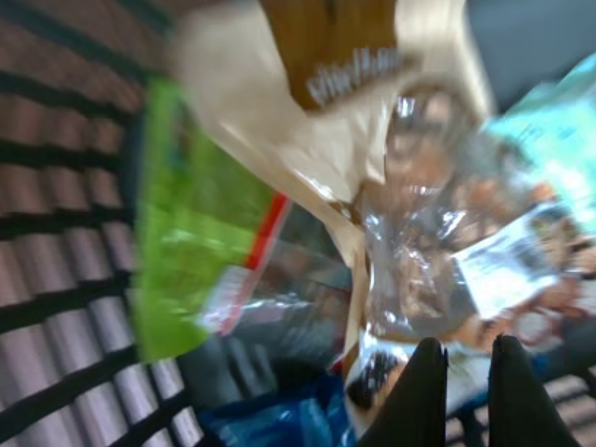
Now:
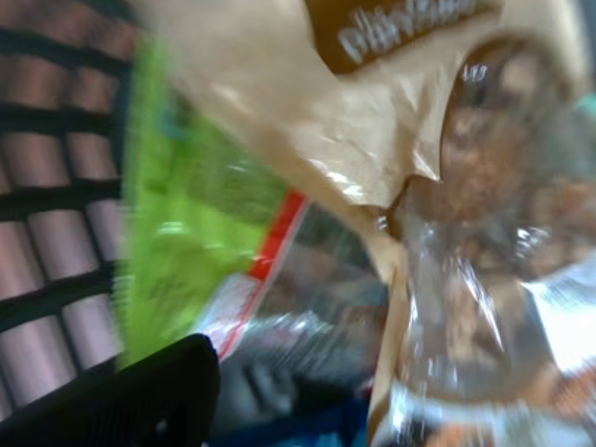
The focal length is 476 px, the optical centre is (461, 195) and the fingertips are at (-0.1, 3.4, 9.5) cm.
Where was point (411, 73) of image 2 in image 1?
[361, 109]
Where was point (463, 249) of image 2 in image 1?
[406, 232]
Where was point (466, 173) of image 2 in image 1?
[404, 177]
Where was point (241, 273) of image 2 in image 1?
[237, 265]
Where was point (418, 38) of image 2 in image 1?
[364, 84]
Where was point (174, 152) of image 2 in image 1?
[176, 179]
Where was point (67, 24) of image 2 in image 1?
[96, 82]
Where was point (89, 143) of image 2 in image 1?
[101, 177]
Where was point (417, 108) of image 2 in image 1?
[366, 133]
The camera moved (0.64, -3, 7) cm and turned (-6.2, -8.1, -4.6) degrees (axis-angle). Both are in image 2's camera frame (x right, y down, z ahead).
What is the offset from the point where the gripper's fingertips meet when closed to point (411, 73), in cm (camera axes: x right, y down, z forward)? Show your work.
Same point in image 1: (361, 109)
Lens distortion: small
Corrected for the turn = (361, 109) rotated by (6.2, 8.1, 4.6) degrees = (437, 51)
Shift in x = 437 - 411 = 26 px
Pixels from centre = 437 - 461 = -24 px
Depth = (focal length * move right - pixels from centre * move ahead) / shift = (476 * 0.64 - (-24) * 7) / 26 = (304.64 - (-168)) / 26 = 472.64 / 26 = 18.2 cm
Right of the camera = (x - centre x) * depth / focal length = (411 - 461) * 18.2 / 476 = -1.9 cm
Down from the camera = (y - centre y) * depth / focal length = (73 - 195) * 18.2 / 476 = -4.7 cm
From the fingertips = (right, down, depth) - fingertips = (-1.9, -4.7, 18.2) - (-0.1, 3.4, 9.5) = (-1.8, -8.1, 8.7) cm
Between the fingers? no
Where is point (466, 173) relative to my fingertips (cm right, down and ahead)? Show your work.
Same point in image 1: (404, 177)
Lens distortion: small
Corrected for the turn = (404, 177) rotated by (6.2, 8.1, 4.6) degrees = (475, 123)
Shift in y = 123 - 173 = -50 px
Pixels from centre = 123 - 195 = -72 px
Depth = (focal length * move down - pixels from centre * move ahead) / shift = (476 * (-3) - (-72) * 7) / (-50) = (-1428 - (-504)) / (-50) = -924 / (-50) = 18.5 cm
Right of the camera = (x - centre x) * depth / focal length = (466 - 461) * 18.5 / 476 = 0.2 cm
Down from the camera = (y - centre y) * depth / focal length = (173 - 195) * 18.5 / 476 = -0.9 cm
From the fingertips = (right, down, depth) - fingertips = (0.2, -0.9, 18.5) - (-0.1, 3.4, 9.5) = (0.3, -4.3, 9.0) cm
Between the fingers? no
